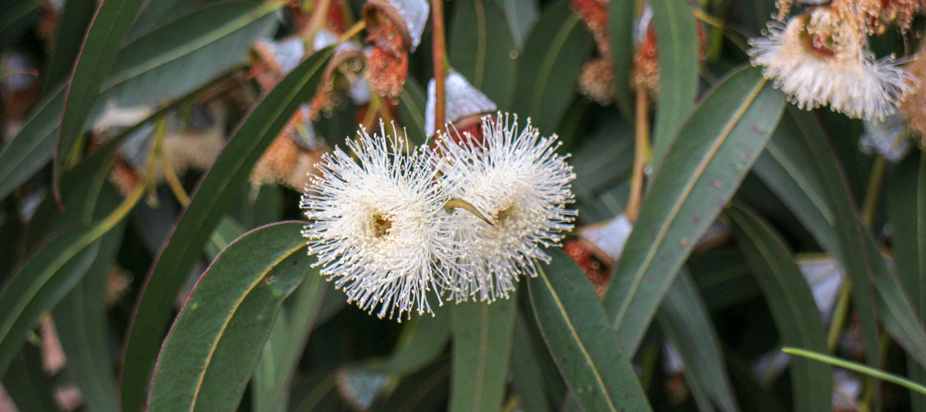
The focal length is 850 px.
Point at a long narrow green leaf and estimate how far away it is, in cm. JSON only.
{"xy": [690, 196], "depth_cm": 20.4}
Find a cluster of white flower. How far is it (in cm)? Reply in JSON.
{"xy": [438, 215], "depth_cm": 18.1}
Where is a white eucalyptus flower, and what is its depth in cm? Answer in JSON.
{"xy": [379, 224], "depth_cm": 18.8}
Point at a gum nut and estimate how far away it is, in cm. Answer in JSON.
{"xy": [457, 101], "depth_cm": 20.4}
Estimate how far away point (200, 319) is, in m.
0.187
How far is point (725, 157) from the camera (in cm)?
20.8
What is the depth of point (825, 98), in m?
0.206
